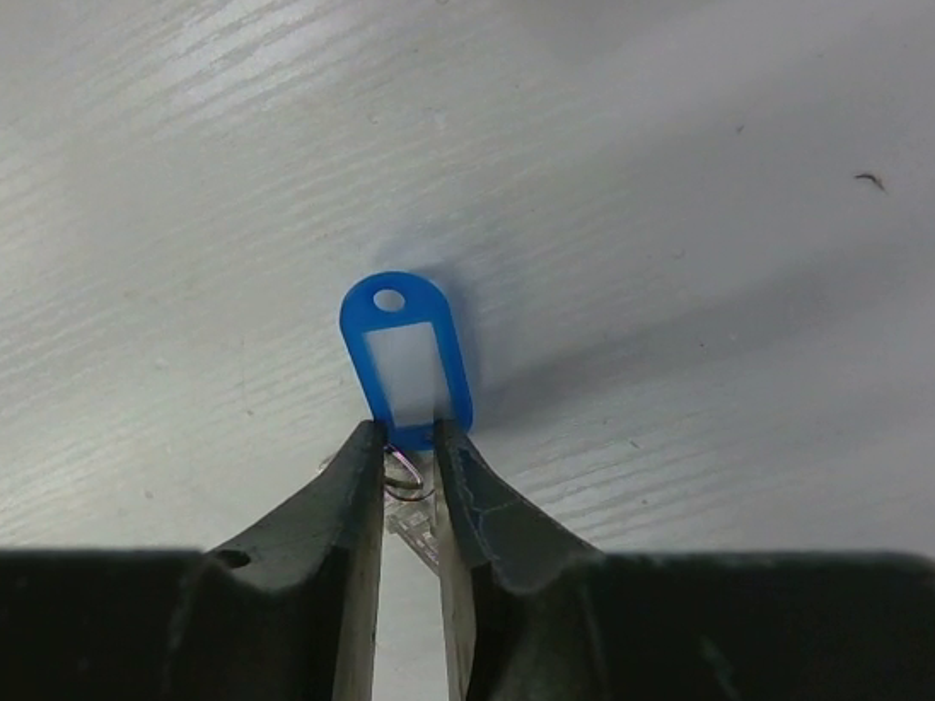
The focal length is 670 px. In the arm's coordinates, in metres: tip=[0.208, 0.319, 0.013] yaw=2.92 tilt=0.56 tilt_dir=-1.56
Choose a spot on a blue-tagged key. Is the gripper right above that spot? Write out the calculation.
Blue-tagged key: pixel (401, 336)
Going straight down, the gripper lands at: (410, 430)
Error right in the picture ≈ -0.002 m
Error up in the picture ≈ 0.022 m
Picture right, in the arm's axes = (cos(yaw), sin(yaw)) = (cos(2.92), sin(2.92)) = (-0.976, 0.220)
Picture up, in the arm's axes = (-sin(yaw), cos(yaw)) = (-0.220, -0.976)
Move = error right × picture right + error up × picture up = -0.002 × (-0.976, 0.220) + 0.022 × (-0.220, -0.976) = (-0.003, -0.022) m
Goal = tip + move = (0.208, 0.319) + (-0.003, -0.022) = (0.205, 0.297) m
Length of the move = √((-0.003)² + (-0.022)²) = 0.022 m
Lined up (within 0.02 m)? 0.022 ≥ 0.02, so no
